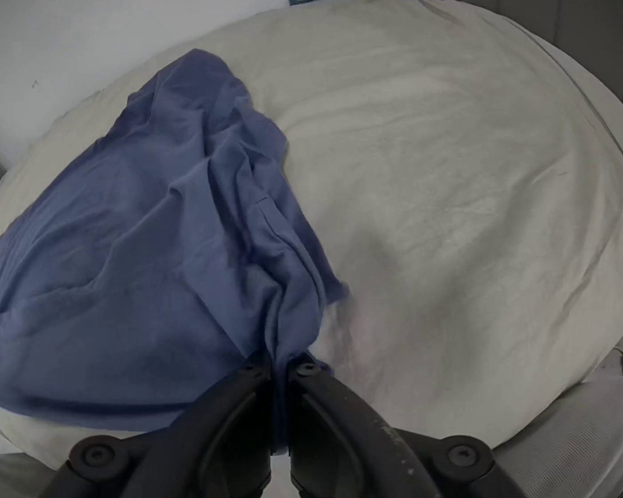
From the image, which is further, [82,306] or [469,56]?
[469,56]

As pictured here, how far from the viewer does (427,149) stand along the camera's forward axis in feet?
0.565

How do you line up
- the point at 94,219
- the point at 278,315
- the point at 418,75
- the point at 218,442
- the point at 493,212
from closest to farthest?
the point at 218,442, the point at 278,315, the point at 493,212, the point at 94,219, the point at 418,75

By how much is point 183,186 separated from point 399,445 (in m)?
0.196

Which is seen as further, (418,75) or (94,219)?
(418,75)

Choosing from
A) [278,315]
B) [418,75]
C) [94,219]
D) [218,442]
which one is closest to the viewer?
[218,442]

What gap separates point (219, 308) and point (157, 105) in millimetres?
246

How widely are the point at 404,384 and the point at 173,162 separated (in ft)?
0.779

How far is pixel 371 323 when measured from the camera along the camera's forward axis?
0.127 meters

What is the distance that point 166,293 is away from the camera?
146mm

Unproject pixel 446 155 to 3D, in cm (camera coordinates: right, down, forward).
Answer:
(10.5, -7.0, 16.7)

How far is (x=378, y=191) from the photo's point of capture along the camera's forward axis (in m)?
0.161

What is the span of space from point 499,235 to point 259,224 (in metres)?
0.151

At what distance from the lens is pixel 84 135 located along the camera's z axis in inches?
13.11

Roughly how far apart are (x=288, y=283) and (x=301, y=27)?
51.0cm

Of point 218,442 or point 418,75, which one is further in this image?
point 418,75

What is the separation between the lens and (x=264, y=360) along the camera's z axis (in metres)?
0.094

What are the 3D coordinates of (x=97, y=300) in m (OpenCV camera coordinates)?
(-0.165, 0.042, 0.145)

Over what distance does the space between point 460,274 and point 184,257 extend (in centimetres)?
17.2

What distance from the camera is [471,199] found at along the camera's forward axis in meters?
0.147

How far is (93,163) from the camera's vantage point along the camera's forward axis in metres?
0.222

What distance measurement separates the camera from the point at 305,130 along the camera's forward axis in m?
0.197

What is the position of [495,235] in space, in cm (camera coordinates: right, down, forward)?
(11.6, -0.8, 13.3)
